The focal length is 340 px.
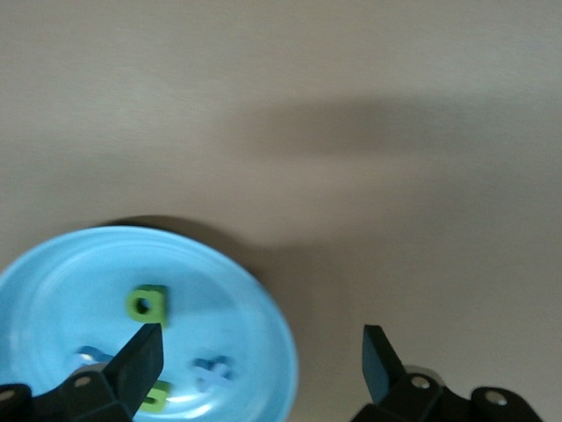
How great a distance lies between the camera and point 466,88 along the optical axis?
0.647ft

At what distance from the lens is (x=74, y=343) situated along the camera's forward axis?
23.3cm

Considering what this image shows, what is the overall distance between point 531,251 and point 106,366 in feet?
0.84

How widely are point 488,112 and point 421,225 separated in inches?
3.06

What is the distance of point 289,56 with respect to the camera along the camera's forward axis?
19.0cm

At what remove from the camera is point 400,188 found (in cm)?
21.3

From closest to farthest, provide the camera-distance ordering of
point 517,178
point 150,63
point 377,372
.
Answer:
point 377,372 < point 150,63 < point 517,178

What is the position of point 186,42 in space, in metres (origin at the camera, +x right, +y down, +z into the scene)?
(-0.054, -0.095, 0.187)

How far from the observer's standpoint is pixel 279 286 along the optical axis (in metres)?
0.23

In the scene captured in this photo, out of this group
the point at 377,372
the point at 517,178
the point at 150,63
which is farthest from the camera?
the point at 517,178

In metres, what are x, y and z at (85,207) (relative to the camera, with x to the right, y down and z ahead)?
(-0.124, -0.005, 0.211)

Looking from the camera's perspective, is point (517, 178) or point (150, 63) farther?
point (517, 178)

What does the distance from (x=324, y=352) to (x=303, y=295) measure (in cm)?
4.9

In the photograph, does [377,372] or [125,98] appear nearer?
[377,372]

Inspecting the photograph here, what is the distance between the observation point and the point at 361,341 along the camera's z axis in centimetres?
24.4

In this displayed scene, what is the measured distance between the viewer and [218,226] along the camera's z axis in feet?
0.71

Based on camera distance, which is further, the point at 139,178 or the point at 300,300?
the point at 300,300

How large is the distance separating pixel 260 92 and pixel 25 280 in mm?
182

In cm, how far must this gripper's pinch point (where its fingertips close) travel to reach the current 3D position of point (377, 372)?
6.0

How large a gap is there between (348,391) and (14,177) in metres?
0.27

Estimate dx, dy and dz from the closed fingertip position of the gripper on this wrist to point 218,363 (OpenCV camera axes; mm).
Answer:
(-35, 41, 71)

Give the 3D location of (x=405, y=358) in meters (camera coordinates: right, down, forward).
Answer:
(0.089, 0.106, 0.249)

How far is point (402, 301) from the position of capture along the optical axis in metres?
0.24

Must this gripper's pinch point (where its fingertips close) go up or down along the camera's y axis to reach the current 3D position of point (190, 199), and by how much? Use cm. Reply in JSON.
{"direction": "up", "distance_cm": 7.2}

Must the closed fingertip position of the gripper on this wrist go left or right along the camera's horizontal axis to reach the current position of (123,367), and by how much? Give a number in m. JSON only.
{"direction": "left", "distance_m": 0.045}

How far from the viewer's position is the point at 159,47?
0.19 m

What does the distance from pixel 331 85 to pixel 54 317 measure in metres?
0.23
